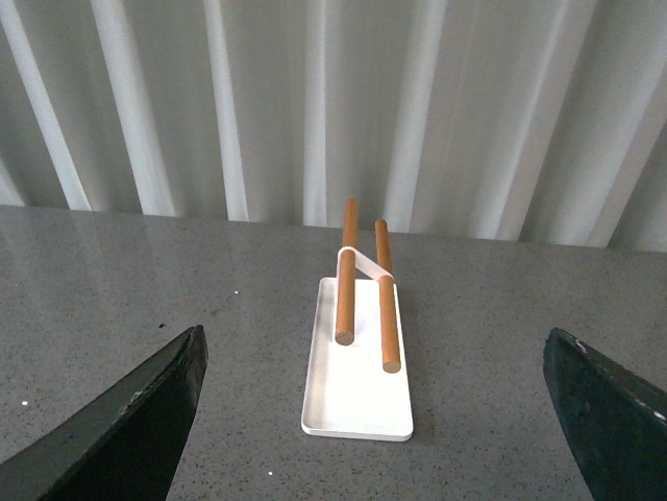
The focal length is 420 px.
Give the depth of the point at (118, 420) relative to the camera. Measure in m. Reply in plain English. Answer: The point at (118, 420) appears at a camera distance of 0.067 metres.
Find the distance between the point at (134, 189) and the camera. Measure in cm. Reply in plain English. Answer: Relative to the camera, the point at (134, 189) sits at a depth of 76.5 centimetres.
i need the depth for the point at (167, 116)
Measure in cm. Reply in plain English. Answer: Seen from the camera, the point at (167, 116) lies at a depth of 66.4 centimetres.
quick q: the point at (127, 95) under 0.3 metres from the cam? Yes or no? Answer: no
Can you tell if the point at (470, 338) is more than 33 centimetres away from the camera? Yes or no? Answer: yes
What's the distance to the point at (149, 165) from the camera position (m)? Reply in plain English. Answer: From the lens, the point at (149, 165) is about 0.694 metres away.
